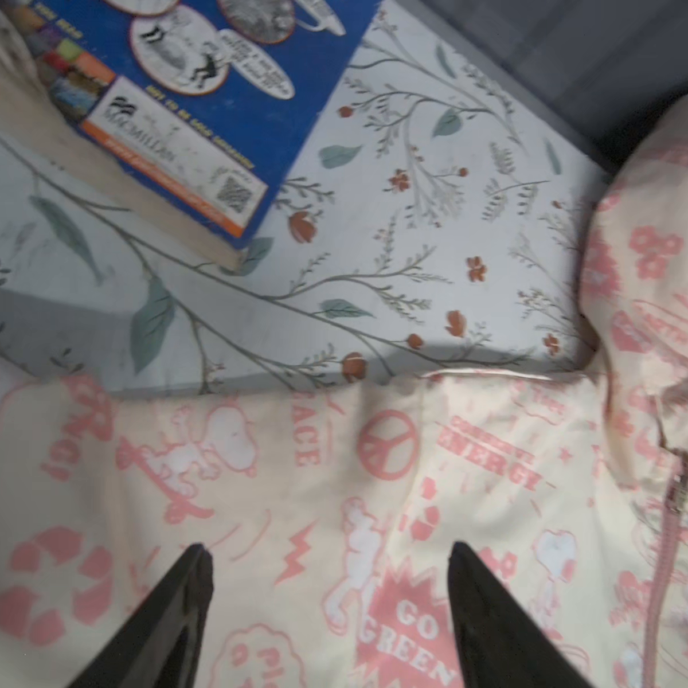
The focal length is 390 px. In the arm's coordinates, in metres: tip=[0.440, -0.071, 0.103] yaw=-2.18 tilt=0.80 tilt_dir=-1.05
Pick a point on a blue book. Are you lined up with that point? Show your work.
Blue book: at (197, 84)
Spot straight below the gripper: (252, 510)
Gap right in the picture ≈ -0.037 m
Gap up in the picture ≈ 0.166 m
Picture right, in the arm's axes = (cos(yaw), sin(yaw)) = (cos(-2.18), sin(-2.18)) = (-0.572, -0.820)
Picture up, in the arm's axes = (-sin(yaw), cos(yaw)) = (0.820, -0.572)
Move = gap right * picture right + gap up * picture up = -0.037 * (-0.572, -0.820) + 0.166 * (0.820, -0.572) = (0.157, -0.065) m
Target = tip + move = (0.440, -0.071) + (0.157, -0.065) = (0.597, -0.136) m
Distance to move = sqrt(0.157^2 + (-0.065)^2) = 0.170 m
Lined up (within 0.02 m)? 0.170 >= 0.02, so no
